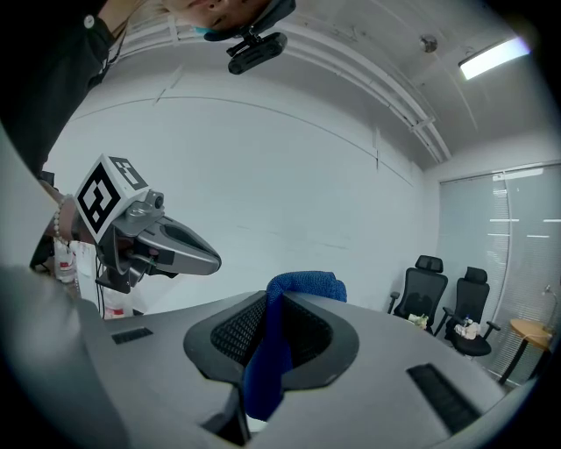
Along the camera's viewing axis, point <386, 236> is 1222 mm out.
The distance between the camera and point <367, 157> comes out to 1158 mm.
In terms of distance to the camera, between point <388, 209> and point <320, 153> the larger belongs to point <388, 209>.
In the real scene, point <388, 209> and point <375, 144> are separated by 768 mm, point to point.
Looking through the camera, point <338, 196> is about 1083 mm away.
